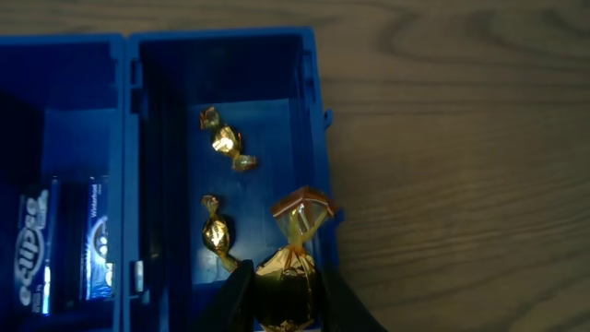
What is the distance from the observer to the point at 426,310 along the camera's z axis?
0.733 feet

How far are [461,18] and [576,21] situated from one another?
4.66 inches

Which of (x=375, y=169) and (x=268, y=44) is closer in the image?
(x=268, y=44)

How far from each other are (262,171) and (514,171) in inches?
8.37

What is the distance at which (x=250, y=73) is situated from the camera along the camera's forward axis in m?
0.197

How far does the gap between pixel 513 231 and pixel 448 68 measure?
0.483 feet

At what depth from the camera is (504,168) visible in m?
0.253

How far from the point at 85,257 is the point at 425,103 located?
27.5 cm

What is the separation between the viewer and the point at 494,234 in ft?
0.789

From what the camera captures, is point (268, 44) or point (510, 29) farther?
point (510, 29)

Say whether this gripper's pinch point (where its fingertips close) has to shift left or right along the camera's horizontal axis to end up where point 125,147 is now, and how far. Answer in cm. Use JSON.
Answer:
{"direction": "left", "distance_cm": 8.0}

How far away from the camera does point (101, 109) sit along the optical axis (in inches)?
8.76

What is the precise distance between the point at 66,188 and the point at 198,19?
0.538 feet

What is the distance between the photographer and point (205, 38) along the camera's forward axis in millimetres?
160

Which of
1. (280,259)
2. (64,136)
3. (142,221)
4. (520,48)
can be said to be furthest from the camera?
(520,48)

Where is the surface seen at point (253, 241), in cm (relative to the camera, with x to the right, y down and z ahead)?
(-2.9, 5.2, 21.7)

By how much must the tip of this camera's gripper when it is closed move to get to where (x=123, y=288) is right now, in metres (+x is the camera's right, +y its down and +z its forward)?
(-0.075, 0.022, 0.032)

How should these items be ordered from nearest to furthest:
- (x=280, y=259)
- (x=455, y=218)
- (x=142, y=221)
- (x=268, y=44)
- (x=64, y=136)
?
(x=280, y=259) → (x=142, y=221) → (x=268, y=44) → (x=64, y=136) → (x=455, y=218)

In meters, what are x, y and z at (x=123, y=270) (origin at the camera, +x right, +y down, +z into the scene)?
(-0.075, 0.045, 0.133)

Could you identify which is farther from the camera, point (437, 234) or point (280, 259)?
point (437, 234)

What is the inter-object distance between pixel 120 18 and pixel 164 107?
122 mm

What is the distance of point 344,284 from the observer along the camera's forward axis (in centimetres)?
7.9

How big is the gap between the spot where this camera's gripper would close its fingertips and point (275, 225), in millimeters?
122

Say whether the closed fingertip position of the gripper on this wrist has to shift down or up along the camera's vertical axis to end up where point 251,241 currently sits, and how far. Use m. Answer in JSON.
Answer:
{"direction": "down", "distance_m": 0.021}

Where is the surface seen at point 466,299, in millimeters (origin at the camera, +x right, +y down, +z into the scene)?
(131, 99, 228)

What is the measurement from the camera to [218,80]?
0.200 meters

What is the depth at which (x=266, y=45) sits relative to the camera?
0.170 m
